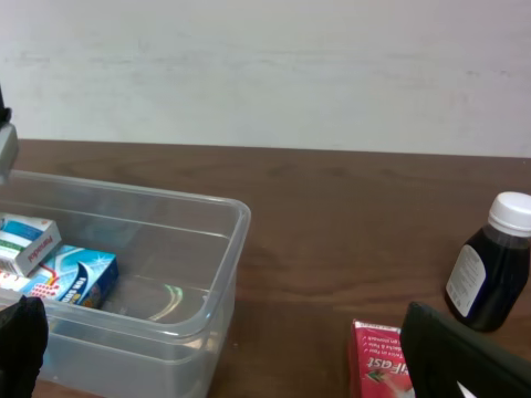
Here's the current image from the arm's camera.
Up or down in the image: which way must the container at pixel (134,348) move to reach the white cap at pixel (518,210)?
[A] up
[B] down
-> [A] up
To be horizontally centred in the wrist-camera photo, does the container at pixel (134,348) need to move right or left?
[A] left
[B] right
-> [B] right
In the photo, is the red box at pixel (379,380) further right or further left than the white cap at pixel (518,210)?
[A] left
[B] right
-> [A] left
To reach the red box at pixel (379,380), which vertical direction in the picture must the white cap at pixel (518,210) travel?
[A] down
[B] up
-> [A] down
